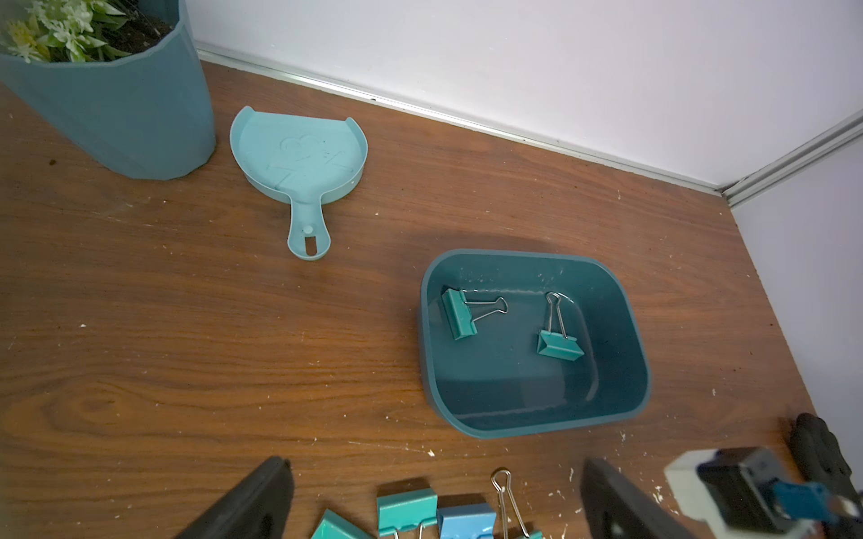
For someone standing behind the camera and looking the same way, is the light-teal dustpan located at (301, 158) to their right or left?
A. right
B. left
B
Which direction, left or right as seen by the camera, moves the light blue clip located at (465, 521) horizontally farther from the light-teal dustpan?
A. right
B. left
A
If a horizontal line swept up the image from its bottom edge, which would it touch first, the teal binder clip located at (409, 510) or the light-teal dustpan?
A. the light-teal dustpan
B. the teal binder clip
B
